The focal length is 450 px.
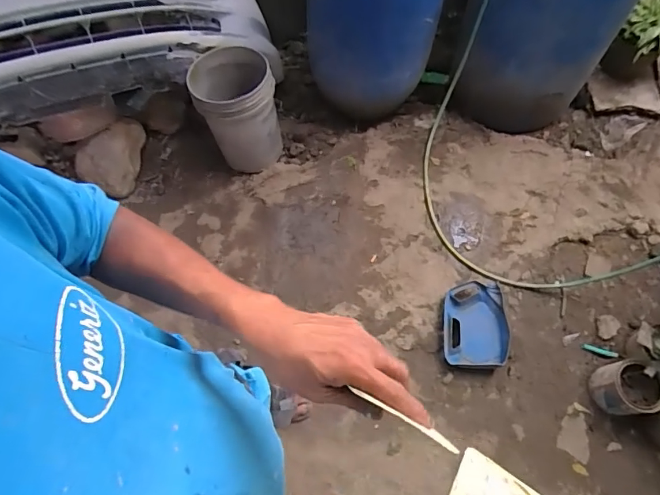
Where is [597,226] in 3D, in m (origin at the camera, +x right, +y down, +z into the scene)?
(1.043, -0.082, 1.744)

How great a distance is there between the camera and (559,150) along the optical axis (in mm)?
1937

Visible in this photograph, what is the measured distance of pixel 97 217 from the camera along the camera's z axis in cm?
42.9

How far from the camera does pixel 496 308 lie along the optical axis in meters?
1.60

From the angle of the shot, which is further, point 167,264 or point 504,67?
point 504,67

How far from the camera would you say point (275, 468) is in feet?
1.54

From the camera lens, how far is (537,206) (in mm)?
1809

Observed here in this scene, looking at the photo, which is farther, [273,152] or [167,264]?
[273,152]

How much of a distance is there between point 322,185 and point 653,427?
1.39 m

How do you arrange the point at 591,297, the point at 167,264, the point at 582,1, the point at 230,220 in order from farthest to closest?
the point at 230,220 > the point at 591,297 > the point at 582,1 > the point at 167,264

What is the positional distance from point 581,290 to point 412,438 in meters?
0.83

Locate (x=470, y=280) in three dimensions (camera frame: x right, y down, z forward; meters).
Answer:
(0.517, 0.122, 1.650)

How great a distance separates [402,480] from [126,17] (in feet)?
6.08

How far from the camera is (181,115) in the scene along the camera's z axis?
6.606ft

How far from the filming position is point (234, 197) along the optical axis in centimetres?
189.9

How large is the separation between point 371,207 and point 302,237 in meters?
0.31

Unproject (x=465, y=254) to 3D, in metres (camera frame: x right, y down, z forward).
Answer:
(0.516, 0.027, 1.709)

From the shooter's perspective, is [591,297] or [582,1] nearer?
[582,1]

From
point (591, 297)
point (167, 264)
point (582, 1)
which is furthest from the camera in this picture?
point (591, 297)

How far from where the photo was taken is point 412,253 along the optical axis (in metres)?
1.70

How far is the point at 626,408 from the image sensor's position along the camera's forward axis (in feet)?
4.54

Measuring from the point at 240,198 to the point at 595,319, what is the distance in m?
1.44

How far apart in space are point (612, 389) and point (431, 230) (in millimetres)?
792
